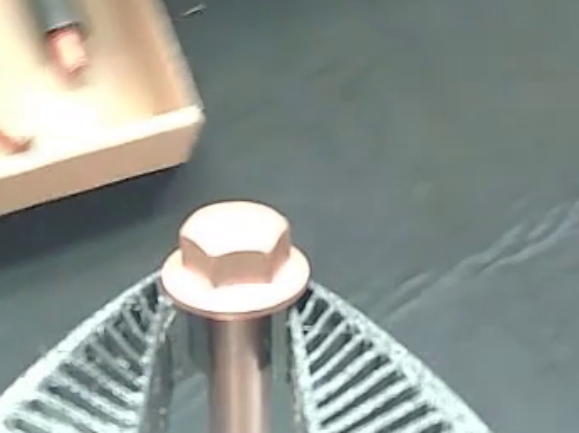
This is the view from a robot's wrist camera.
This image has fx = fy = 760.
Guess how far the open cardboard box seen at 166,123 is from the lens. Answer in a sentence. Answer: The distance between the camera and the open cardboard box seen at 166,123 comes out to 9.4 inches.
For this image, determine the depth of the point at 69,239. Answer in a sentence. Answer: The point at 69,239 sits 10.2 inches from the camera.
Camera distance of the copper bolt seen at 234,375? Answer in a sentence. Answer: The distance from the camera to the copper bolt seen at 234,375 is 4.8 inches.
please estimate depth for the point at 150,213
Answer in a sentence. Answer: The distance between the camera and the point at 150,213 comes out to 10.6 inches.
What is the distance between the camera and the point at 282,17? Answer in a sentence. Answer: Seen from the camera, the point at 282,17 lies at a depth of 12.2 inches.
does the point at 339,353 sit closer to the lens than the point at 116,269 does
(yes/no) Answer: yes
